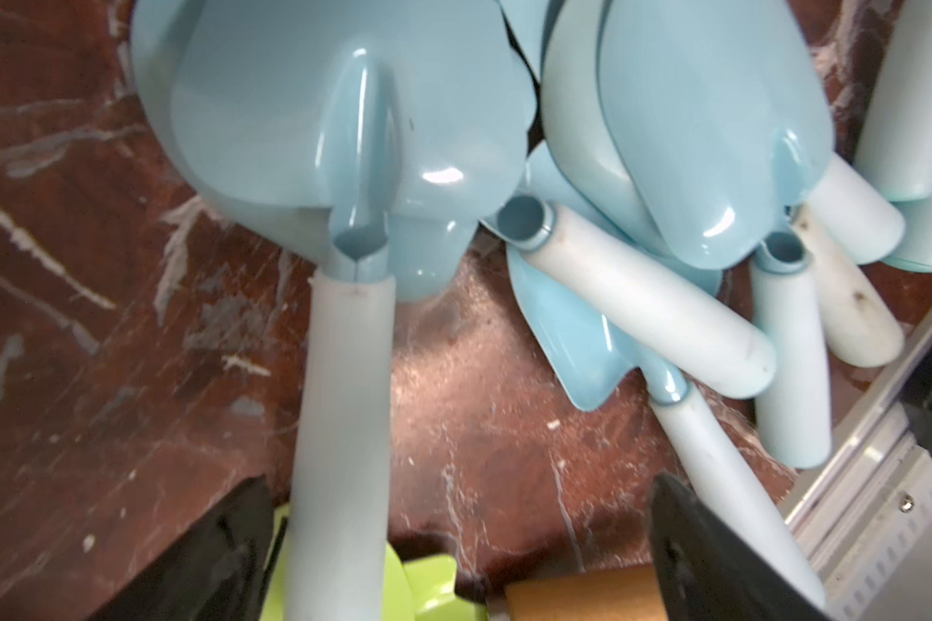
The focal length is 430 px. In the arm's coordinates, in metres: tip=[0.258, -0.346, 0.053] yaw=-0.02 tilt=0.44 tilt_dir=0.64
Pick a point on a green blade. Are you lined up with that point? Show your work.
Green blade: pixel (402, 596)
Going straight down, the gripper lands at: (410, 401)
Gap right in the image ≈ -0.006 m
Gap up in the image ≈ -0.059 m
Image right, in the arm's axes = (cos(yaw), sin(yaw)) = (cos(-0.02), sin(-0.02)) = (1.000, -0.020)
Image up, in the arm's axes = (-sin(yaw), cos(yaw)) = (0.020, 1.000)
Move = gap right · image right + gap up · image up = -0.006 · (1.000, -0.020) + (-0.059) · (0.020, 1.000) = (-0.007, -0.059) m
Goal = tip + move = (0.258, -0.346) + (-0.007, -0.059) = (0.251, -0.405) m
Length of the move = √((-0.007)² + (-0.059)²) = 0.059 m
Lined up (within 0.02 m)? 0.059 ≥ 0.02, so no
